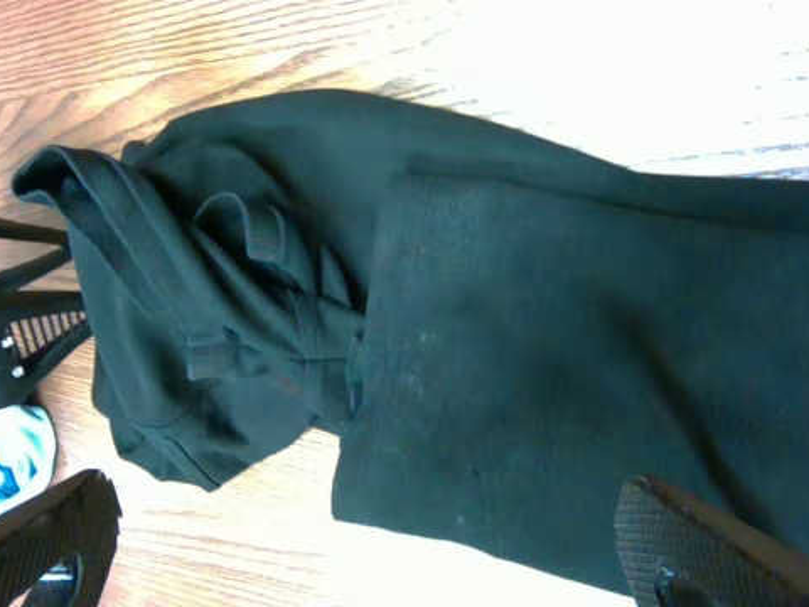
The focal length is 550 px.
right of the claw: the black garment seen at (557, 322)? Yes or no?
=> Yes
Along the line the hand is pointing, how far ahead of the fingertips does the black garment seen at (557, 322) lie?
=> To be level with the black garment seen at (557, 322), the gripper must still advance 0.123m.
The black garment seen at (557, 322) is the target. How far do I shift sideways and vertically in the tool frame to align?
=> The alignment correction needed for the black garment seen at (557, 322) in the tool frame is 0.075m to the right and 0.027m down.
